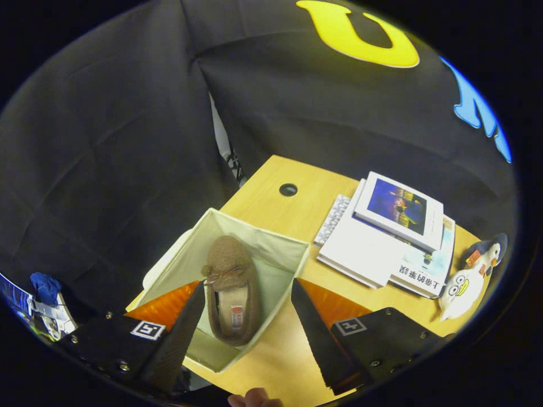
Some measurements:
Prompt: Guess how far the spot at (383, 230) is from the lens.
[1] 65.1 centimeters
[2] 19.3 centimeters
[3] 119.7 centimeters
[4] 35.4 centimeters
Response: 4

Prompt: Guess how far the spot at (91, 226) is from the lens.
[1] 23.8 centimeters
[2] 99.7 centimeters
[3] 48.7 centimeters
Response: 3

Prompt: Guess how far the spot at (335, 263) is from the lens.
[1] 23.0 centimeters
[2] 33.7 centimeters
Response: 2

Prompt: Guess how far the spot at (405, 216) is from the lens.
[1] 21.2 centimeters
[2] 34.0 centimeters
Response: 2

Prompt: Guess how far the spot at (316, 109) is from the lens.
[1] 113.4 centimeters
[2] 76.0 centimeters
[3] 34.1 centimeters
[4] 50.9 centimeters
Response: 4

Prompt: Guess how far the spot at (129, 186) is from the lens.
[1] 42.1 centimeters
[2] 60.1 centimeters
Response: 2

